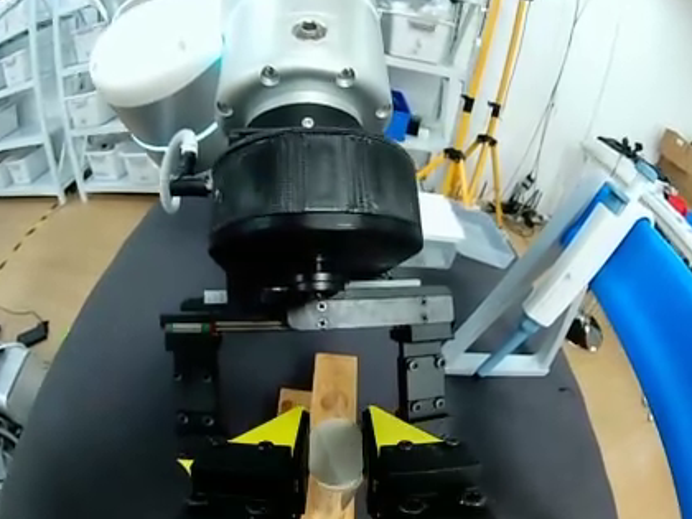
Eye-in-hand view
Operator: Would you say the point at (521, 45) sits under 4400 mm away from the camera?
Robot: yes
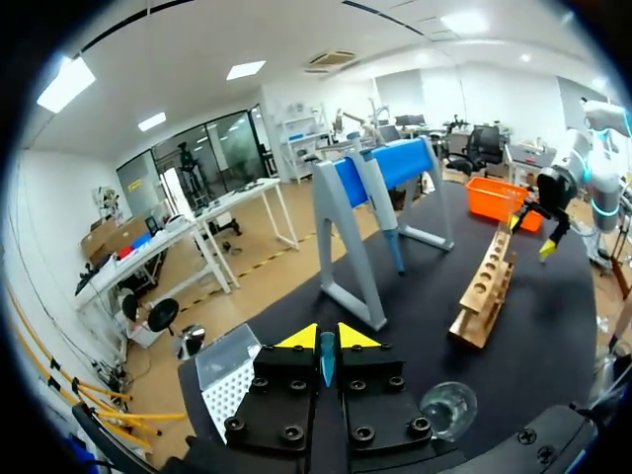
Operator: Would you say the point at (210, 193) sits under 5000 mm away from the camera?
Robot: yes
